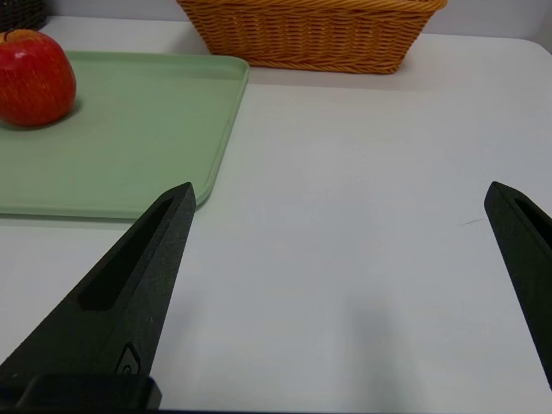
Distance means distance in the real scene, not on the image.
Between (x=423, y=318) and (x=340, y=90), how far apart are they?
0.931ft

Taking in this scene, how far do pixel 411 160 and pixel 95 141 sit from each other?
0.27m

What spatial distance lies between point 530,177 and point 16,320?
0.37 m

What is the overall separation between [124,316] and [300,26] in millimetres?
398

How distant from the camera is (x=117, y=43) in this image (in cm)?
52.0

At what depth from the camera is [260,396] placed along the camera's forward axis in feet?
0.59

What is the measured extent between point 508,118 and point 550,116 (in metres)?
0.05

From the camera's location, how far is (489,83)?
426 millimetres

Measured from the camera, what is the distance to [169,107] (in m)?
0.38

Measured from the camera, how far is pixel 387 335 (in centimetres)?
20.0

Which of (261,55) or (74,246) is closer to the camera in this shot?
(74,246)

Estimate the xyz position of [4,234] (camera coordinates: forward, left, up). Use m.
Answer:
(0.263, 0.177, -0.018)

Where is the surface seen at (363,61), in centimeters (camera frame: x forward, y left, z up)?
(43.4, -10.1, 16.8)

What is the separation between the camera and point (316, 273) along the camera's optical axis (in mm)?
233

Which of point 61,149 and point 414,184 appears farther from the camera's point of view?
point 61,149

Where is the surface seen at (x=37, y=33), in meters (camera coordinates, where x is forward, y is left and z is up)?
(0.342, 0.203, 0.148)

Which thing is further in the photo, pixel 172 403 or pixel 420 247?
pixel 420 247

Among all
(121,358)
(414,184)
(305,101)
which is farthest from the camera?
(305,101)

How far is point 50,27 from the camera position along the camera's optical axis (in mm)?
566

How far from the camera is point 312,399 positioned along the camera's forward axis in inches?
6.98

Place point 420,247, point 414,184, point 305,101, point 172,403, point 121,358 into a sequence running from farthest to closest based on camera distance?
1. point 305,101
2. point 414,184
3. point 420,247
4. point 172,403
5. point 121,358

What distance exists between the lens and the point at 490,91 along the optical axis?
41.3cm

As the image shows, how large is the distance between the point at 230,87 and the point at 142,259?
0.36 meters
